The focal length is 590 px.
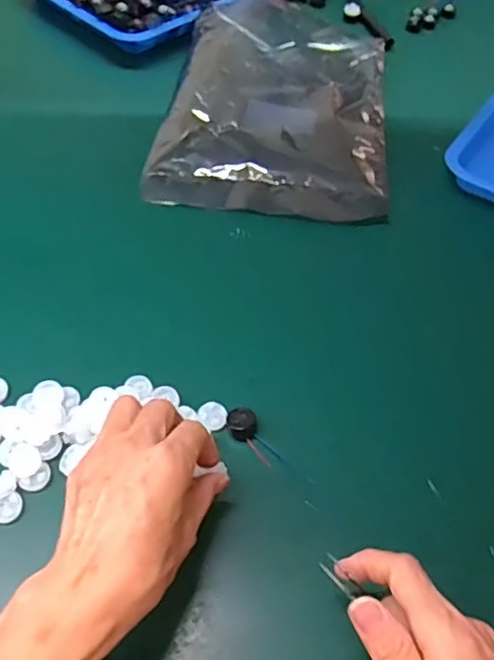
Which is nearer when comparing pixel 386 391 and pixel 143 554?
pixel 143 554

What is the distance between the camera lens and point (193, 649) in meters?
0.34

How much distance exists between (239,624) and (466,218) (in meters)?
0.43

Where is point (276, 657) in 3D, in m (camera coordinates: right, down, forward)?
(0.017, 0.191, 0.344)

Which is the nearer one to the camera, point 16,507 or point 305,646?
point 305,646

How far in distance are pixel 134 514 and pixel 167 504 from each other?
0.056ft

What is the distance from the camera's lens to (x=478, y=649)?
0.27 meters

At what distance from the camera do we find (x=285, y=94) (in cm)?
69.4

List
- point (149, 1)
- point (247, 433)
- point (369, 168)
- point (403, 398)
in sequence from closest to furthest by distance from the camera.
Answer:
point (247, 433) → point (403, 398) → point (369, 168) → point (149, 1)

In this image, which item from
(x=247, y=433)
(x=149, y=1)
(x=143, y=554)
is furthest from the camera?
(x=149, y=1)

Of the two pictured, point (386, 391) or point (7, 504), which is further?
point (386, 391)

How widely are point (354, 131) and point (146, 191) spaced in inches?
9.47

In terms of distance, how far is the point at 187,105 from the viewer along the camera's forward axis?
0.66 meters

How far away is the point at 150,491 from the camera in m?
0.29

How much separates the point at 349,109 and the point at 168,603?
1.818 feet

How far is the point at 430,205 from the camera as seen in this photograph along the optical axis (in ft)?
1.97

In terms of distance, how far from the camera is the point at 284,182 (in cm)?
60.3

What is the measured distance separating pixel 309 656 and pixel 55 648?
0.510ft

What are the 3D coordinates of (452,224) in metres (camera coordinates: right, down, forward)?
(0.202, -0.104, 0.587)

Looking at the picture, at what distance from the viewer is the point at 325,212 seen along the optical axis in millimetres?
590

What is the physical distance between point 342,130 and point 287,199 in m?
0.13

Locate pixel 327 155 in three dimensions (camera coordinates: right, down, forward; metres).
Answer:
(0.085, -0.184, 0.631)

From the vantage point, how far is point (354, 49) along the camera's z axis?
76.8 cm
